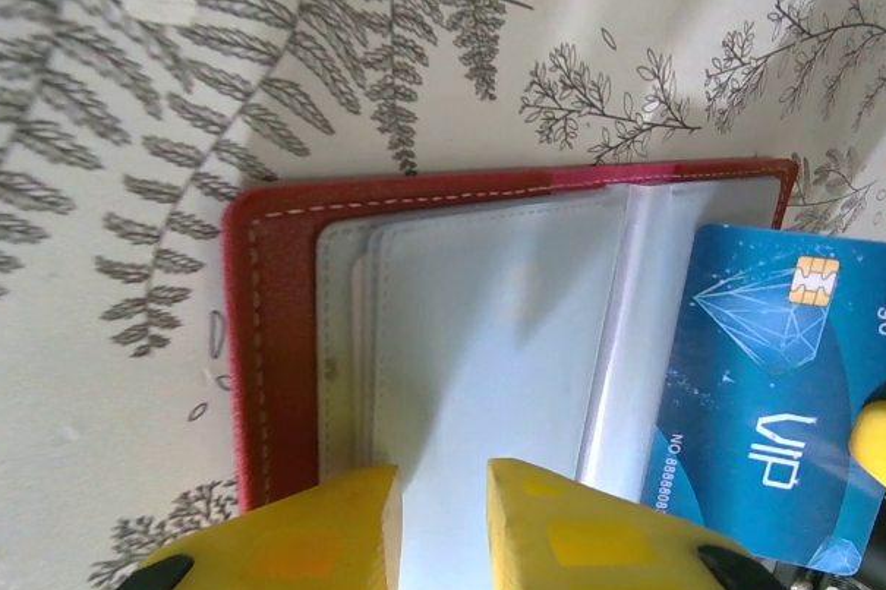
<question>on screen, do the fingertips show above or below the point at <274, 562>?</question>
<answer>Above</answer>
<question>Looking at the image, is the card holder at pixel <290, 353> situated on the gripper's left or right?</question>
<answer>Left</answer>
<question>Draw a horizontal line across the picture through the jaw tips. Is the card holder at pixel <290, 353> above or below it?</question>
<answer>Above</answer>
